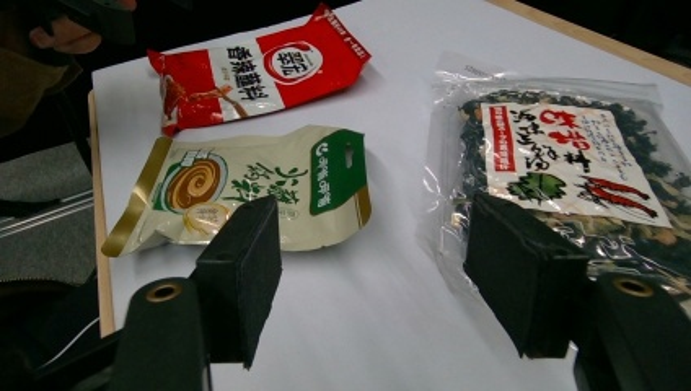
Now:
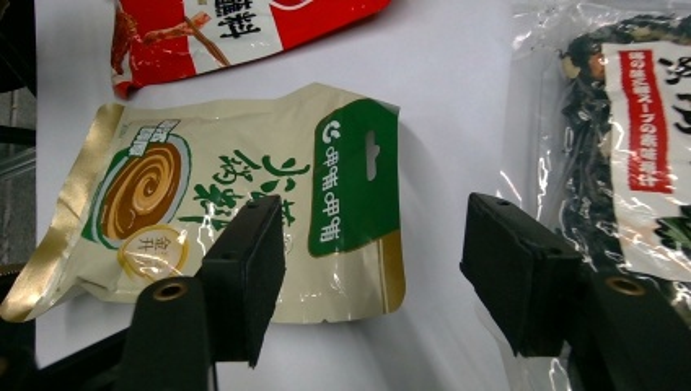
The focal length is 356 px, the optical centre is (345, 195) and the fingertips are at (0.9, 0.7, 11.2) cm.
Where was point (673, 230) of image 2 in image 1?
[515, 187]
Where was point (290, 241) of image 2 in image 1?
[297, 211]
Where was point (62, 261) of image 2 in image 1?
[138, 226]
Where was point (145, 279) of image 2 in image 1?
[201, 232]
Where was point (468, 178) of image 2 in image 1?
[407, 176]
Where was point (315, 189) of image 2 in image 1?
[312, 181]
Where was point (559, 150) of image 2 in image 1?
[458, 155]
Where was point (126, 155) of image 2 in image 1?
[179, 166]
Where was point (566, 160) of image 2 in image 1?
[461, 159]
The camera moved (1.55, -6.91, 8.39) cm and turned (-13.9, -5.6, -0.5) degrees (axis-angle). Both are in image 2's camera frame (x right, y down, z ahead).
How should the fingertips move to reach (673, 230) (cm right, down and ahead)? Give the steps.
In image 1: (515, 187)
Lens distortion: small
Corrected for the turn = (515, 187) rotated by (13.9, 5.6, 0.5) degrees = (568, 97)
Disparity in y = 97 - 230 = -133 px
Pixels from centre = 97 - 195 = -98 px
Depth = (focal length · move down - pixels from centre · move ahead) / disparity = (356 · (-6.91) - (-98) · 8.39) / (-133) = (-2459.96 - (-822.22)) / (-133) = -1637.74 / (-133) = 12.3 cm
Right of the camera ≈ 11.5 cm
Down from the camera ≈ 1.2 cm
From the fingertips = (right, down, depth) - fingertips = (11.5, 1.2, 12.3) - (0.9, 0.7, 11.2) = (10.6, 0.5, 1.1) cm
Between the fingers? no
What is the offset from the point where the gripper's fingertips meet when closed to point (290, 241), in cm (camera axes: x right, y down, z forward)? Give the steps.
In image 1: (297, 211)
Lens distortion: small
Corrected for the turn = (297, 211) rotated by (13.9, 5.6, 0.5) degrees = (332, 124)
Disparity in y = 124 - 241 = -117 px
Pixels from centre = 124 - 195 = -71 px
Depth = (focal length · move down - pixels from centre · move ahead) / disparity = (356 · (-6.91) - (-71) · 8.39) / (-117) = (-2459.96 - (-595.69)) / (-117) = -1864.27 / (-117) = 15.9 cm
Right of the camera = (x - centre x) · depth / focal length = (290 - 345) · 15.9 / 356 = -2.5 cm
Down from the camera = (y - centre y) · depth / focal length = (241 - 195) · 15.9 / 356 = 2.1 cm
From the fingertips = (right, down, depth) - fingertips = (-2.5, 2.1, 15.9) - (0.9, 0.7, 11.2) = (-3.4, 1.4, 4.7) cm
Between the fingers? no
